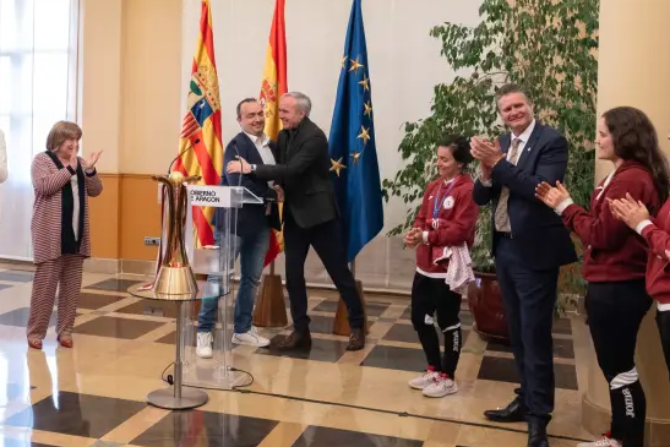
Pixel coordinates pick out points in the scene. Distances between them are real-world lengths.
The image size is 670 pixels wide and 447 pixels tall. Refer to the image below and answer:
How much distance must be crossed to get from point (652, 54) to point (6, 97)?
6.39 metres

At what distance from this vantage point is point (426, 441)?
13.0ft

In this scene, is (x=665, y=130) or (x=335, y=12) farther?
(x=335, y=12)

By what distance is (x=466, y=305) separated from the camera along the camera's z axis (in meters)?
7.21

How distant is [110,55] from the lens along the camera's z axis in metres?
7.94

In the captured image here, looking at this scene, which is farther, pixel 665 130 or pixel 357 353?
pixel 357 353

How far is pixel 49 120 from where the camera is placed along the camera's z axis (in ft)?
26.6

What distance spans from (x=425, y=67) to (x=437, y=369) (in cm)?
317

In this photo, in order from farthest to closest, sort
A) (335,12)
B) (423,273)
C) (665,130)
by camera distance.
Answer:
(335,12), (423,273), (665,130)

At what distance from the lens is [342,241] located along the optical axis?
546 centimetres

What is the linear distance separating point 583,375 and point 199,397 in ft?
7.46

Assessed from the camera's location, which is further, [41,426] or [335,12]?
[335,12]

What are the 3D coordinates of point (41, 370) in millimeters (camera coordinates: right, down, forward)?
(-1662, 833, 4769)

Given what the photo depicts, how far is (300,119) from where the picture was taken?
5317 mm

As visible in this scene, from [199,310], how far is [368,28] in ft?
9.77

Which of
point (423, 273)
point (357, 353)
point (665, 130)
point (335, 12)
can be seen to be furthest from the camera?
point (335, 12)

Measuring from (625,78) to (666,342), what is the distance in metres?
1.23

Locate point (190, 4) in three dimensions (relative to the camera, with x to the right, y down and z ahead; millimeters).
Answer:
(-1325, -2015, 7635)

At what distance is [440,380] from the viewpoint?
4699mm

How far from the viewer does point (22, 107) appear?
26.7 feet

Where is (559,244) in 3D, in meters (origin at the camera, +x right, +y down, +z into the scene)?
(0.96, 0.08, 3.81)

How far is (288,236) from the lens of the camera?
5.46 meters

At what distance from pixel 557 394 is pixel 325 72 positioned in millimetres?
3576
